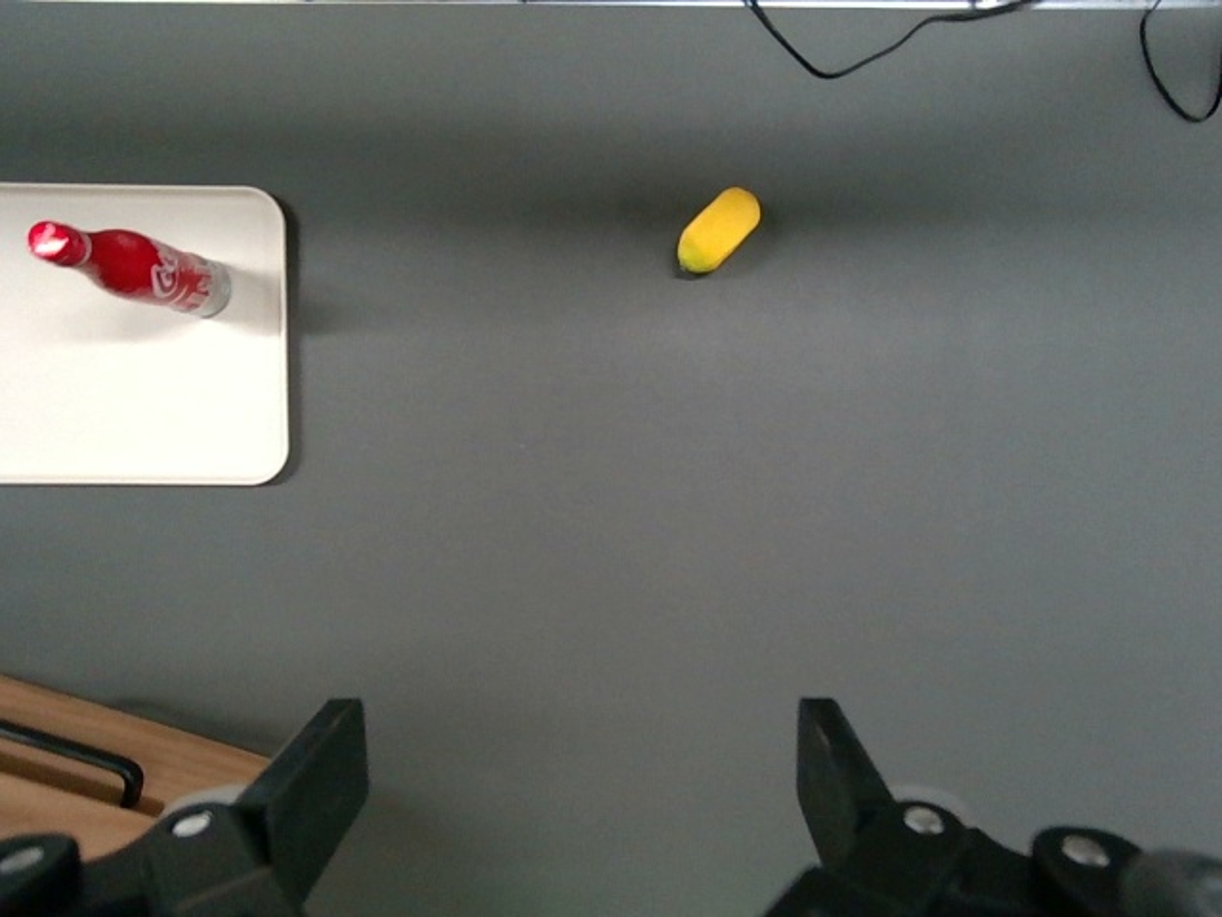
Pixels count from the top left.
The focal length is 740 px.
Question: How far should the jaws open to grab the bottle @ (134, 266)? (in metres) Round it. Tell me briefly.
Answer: Width-wise, the bottle @ (134, 266) comes in at 0.05 metres.

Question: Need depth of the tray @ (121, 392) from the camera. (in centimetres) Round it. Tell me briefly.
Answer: The tray @ (121, 392) appears at a camera distance of 67 centimetres.

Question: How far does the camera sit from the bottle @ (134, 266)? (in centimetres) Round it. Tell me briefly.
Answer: The distance from the camera to the bottle @ (134, 266) is 53 centimetres.

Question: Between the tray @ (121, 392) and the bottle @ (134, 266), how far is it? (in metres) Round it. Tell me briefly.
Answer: Measured in 3D, the distance from the bottle @ (134, 266) to the tray @ (121, 392) is 0.19 metres.

